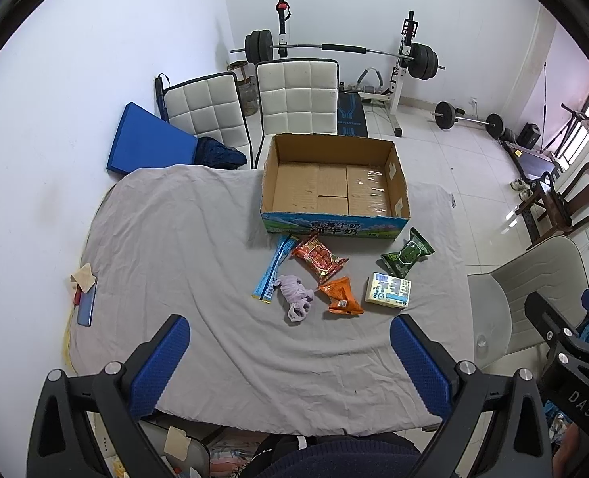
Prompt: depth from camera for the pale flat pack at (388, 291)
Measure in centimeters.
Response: 48.0

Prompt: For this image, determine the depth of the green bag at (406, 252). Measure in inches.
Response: 20.7

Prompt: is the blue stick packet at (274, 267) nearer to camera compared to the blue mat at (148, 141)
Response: yes

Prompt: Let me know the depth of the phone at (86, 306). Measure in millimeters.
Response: 494

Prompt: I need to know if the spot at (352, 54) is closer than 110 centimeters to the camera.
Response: no

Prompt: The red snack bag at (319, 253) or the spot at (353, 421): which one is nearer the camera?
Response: spot at (353, 421)

